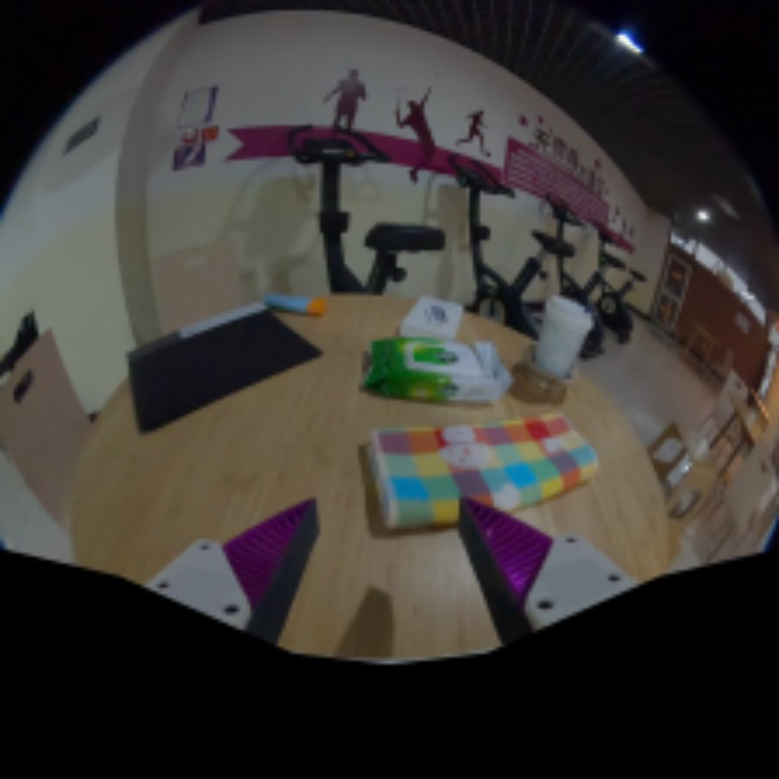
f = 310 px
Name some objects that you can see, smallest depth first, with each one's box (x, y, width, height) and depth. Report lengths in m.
- colorful checkered towel: [369, 414, 229, 115]; 0.298 m
- black mat: [129, 310, 191, 121]; 0.389 m
- white cup: [536, 296, 55, 83]; 0.417 m
- green wet wipes pack: [365, 337, 146, 66]; 0.431 m
- white tissue pack: [400, 296, 63, 45]; 0.601 m
- blue and orange tube: [264, 296, 63, 20]; 0.609 m
- wooden chair: [153, 240, 90, 94]; 1.026 m
- black exercise bike: [289, 125, 156, 171]; 1.097 m
- black exercise bike: [449, 153, 107, 188]; 1.904 m
- black exercise bike: [546, 195, 59, 167]; 2.670 m
- black exercise bike: [595, 223, 52, 121]; 3.374 m

